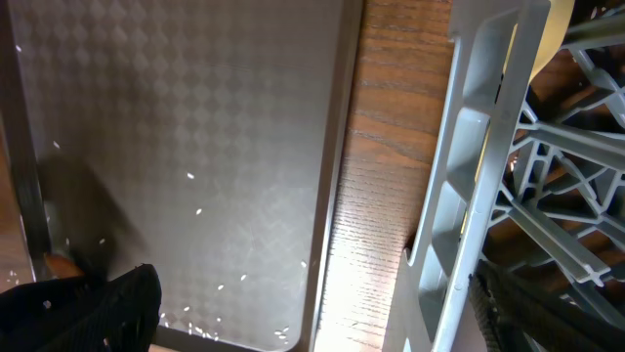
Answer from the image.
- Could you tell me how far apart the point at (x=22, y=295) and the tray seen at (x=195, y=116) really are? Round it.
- 8 in
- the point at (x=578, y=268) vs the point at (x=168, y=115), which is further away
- The point at (x=168, y=115)
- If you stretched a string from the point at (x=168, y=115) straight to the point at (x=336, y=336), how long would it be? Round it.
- 10 in
